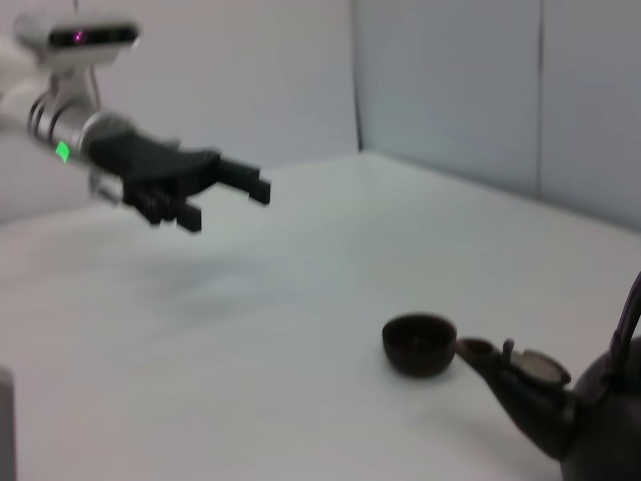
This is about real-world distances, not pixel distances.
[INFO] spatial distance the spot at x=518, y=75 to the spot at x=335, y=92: 13.9 inches
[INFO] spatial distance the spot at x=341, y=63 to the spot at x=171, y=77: 10.9 inches
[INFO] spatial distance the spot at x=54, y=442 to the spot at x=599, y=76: 22.9 inches
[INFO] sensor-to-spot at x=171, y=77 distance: 33.8 inches
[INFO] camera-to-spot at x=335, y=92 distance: 39.0 inches
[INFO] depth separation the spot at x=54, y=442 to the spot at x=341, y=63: 23.7 inches
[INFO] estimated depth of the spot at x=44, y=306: 21.9 inches
